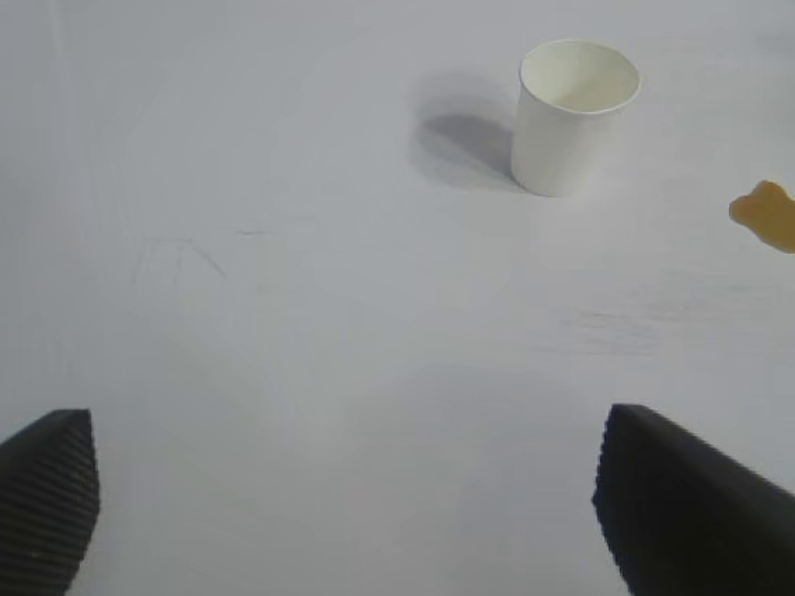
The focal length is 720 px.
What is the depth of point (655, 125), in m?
0.550
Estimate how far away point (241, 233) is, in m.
0.480
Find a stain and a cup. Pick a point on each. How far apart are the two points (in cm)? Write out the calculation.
Stain: pixel (764, 211), depth: about 49.8 cm
Cup: pixel (578, 82), depth: about 49.9 cm
Offset across the image: about 15.4 cm
Depth offset = 49.9 - 49.8 = 0.1 cm
Straight-line distance = sqrt(offset across the image^2 + depth offset^2) = sqrt(15.4^2 + 0.1^2) = 15.4 cm
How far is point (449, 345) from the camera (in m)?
0.429
